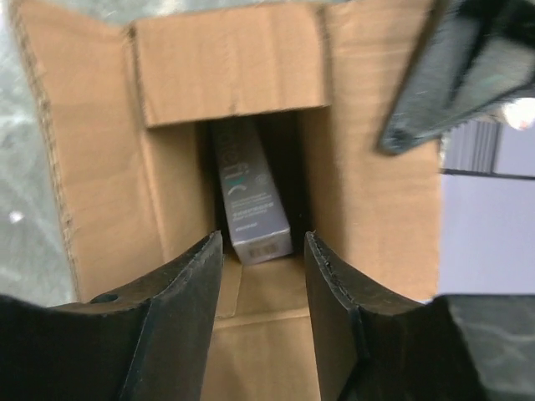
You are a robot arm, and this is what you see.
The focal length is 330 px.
Could you tell me how far to the left or right the box located at (92,150) is from the fingers? (Unit: centimeters) Reply in plain English.
That's 7.3 cm left.
For this image, determine the depth of the box located at (92,150). (Unit: centimeters) Reply in plain English.
Roughly 14.1 cm.
